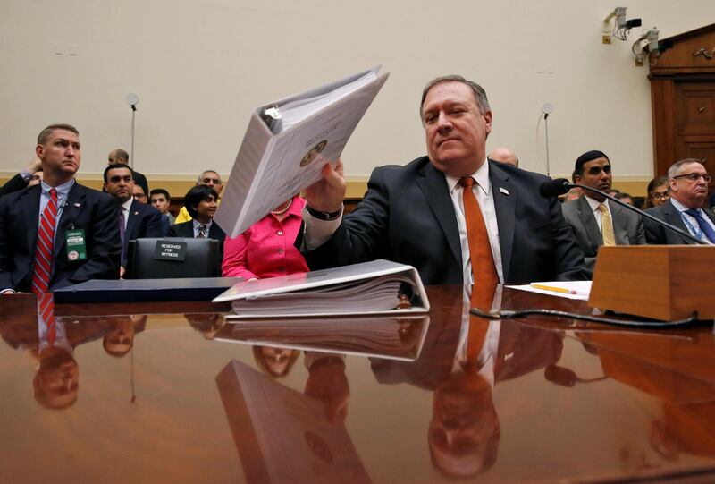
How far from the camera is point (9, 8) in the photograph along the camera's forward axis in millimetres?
4754

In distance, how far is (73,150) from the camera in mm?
2719

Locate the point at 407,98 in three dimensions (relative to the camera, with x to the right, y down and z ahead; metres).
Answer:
(0.52, -1.49, 5.54)

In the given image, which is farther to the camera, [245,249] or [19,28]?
[19,28]

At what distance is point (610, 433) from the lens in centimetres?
25

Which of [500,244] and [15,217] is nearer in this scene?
[500,244]

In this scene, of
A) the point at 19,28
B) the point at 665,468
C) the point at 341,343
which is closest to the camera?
the point at 665,468

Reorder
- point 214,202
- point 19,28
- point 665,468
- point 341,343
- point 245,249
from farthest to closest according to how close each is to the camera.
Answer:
point 19,28 → point 214,202 → point 245,249 → point 341,343 → point 665,468

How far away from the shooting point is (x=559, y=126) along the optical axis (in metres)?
5.74

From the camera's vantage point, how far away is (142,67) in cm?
500

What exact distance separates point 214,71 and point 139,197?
173 cm

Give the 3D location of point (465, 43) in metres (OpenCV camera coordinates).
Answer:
(1.15, -2.11, 5.66)

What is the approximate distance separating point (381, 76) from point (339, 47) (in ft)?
16.5

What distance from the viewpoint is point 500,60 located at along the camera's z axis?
5.70 metres

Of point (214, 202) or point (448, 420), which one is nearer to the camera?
point (448, 420)

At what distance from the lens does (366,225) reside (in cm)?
144

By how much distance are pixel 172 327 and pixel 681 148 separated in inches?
259

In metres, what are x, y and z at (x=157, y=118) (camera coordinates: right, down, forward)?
(-1.88, -1.16, 5.02)

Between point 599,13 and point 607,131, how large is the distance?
4.31 feet

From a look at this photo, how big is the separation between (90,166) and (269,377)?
16.9ft

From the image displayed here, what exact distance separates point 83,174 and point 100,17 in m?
1.47

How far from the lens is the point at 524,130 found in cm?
570

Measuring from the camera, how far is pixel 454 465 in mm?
219
